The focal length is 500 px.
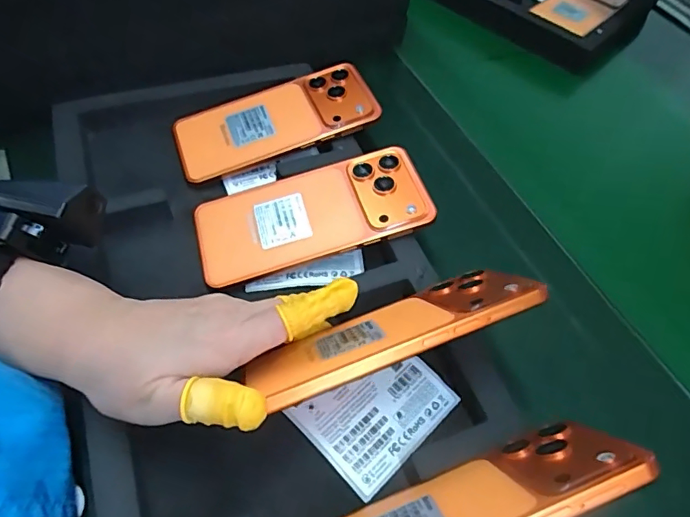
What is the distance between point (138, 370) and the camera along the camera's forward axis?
0.230 metres

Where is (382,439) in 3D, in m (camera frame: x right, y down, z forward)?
(0.021, 0.103, 0.287)

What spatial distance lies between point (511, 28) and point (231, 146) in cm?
40.1

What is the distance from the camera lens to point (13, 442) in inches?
8.80

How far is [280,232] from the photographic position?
1.162 ft

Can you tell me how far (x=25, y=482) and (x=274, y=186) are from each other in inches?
9.22

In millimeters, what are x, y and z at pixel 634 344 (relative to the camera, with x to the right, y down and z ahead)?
(202, 60, 351)

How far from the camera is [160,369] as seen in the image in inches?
9.07

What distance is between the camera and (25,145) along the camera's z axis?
42.6 centimetres

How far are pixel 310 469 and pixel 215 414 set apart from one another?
0.082 meters

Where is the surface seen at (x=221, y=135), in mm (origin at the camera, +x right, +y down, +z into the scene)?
(-101, -101, 413)

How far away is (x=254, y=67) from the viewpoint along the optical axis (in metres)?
0.450

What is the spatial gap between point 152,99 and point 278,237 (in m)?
0.186

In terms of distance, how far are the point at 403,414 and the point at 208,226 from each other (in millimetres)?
188

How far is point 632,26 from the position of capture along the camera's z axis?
62.0cm

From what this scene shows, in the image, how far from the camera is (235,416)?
22.0 centimetres

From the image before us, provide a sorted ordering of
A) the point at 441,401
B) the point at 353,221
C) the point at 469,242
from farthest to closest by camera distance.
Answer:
the point at 469,242
the point at 353,221
the point at 441,401

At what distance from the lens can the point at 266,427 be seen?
0.287 m

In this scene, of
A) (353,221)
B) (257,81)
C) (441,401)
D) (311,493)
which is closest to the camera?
(311,493)

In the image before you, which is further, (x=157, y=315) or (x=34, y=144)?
(x=34, y=144)

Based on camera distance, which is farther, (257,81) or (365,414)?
(257,81)

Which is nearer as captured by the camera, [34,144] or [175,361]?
[175,361]

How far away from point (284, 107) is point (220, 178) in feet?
0.272
